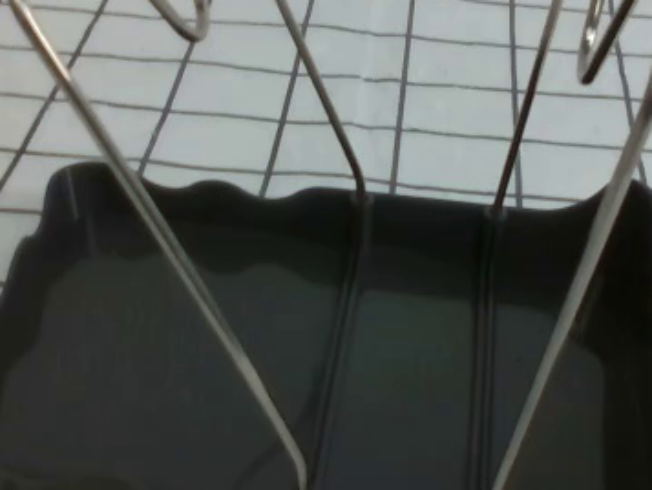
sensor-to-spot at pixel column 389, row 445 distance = 0.328 m
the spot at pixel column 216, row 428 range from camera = 0.330 m
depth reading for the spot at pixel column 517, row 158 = 0.455 m
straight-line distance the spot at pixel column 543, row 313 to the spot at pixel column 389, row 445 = 0.082 m
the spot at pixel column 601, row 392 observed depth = 0.348 m
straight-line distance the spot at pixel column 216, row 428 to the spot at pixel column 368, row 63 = 0.228 m
